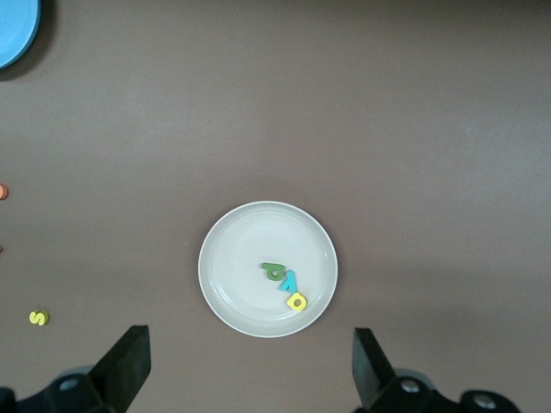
Input: What's the z-distance of the beige plate at (226, 263) from the camera?
A. 51 cm B. 101 cm
Output: A. 51 cm
Input: Find the distance between pixel (466, 207) and the camera.
A. 86 cm B. 49 cm
Output: B. 49 cm
Input: How far off is pixel (466, 192) from whoever took this picture?
A. 101 cm B. 23 cm C. 49 cm
Output: C. 49 cm
Input: Please determine how far apart the beige plate at (226, 263) and pixel (442, 266) are.
A. 31 cm B. 15 cm
Output: A. 31 cm
Input: Pixel (442, 266) is less than 100 cm from camera, true?
A. Yes B. No
Output: A. Yes
Input: Need depth of pixel (509, 106) from the camera.
A. 48 cm B. 88 cm
Output: A. 48 cm
